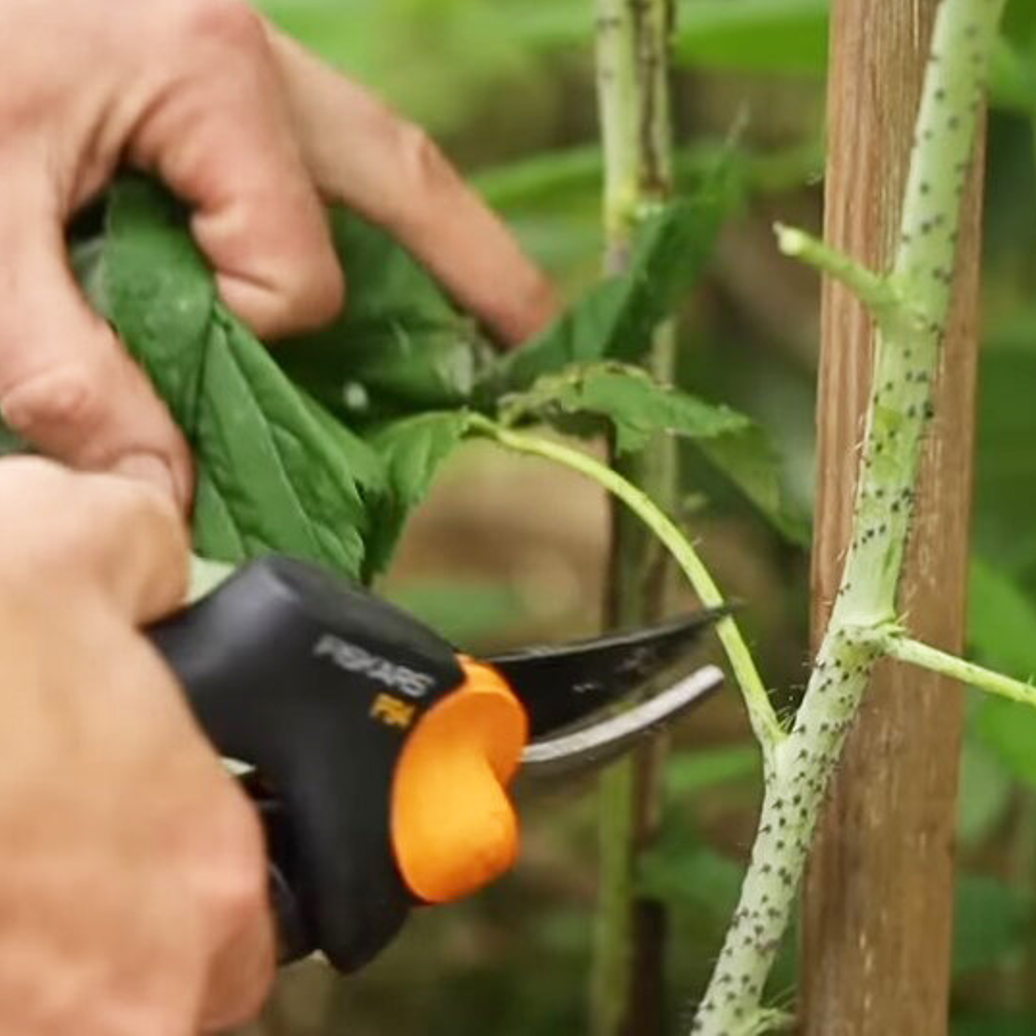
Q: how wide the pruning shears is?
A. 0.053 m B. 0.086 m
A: A
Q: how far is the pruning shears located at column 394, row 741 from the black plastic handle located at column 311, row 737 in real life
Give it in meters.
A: 0.014 m.
